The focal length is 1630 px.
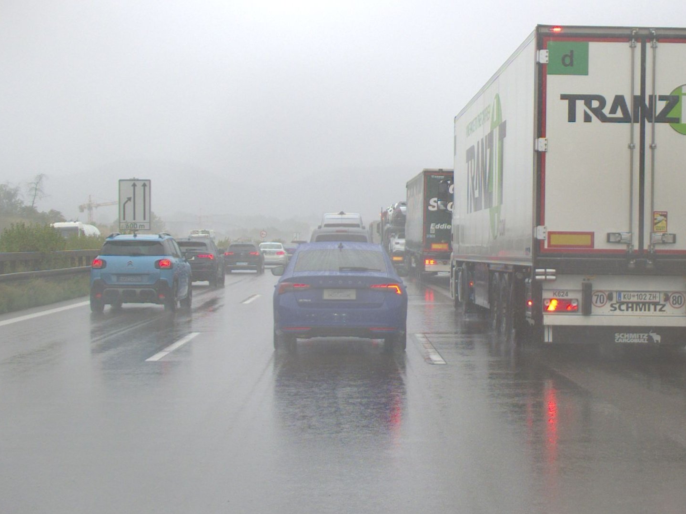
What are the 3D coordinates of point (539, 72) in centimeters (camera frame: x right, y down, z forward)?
(233, -217, 1928)

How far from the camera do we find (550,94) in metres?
19.3

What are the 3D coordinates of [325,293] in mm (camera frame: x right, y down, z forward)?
(-219, 462, 20498)

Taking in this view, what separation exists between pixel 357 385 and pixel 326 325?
846mm

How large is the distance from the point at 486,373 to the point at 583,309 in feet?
4.53

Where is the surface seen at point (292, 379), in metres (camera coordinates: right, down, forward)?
(-0.63, 1.53, 20.49)

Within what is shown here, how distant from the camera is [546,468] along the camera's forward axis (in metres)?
19.3

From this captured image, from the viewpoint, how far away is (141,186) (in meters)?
64.6

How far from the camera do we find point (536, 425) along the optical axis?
63.5ft

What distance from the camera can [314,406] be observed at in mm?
20506

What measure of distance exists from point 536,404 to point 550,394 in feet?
0.68

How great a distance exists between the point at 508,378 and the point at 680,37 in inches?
177

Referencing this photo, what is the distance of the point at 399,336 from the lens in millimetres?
20447

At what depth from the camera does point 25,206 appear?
63949 mm

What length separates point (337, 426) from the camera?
2049cm

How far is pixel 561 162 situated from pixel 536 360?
7.79ft

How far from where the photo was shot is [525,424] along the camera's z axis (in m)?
19.4

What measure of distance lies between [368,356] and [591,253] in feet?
10.2
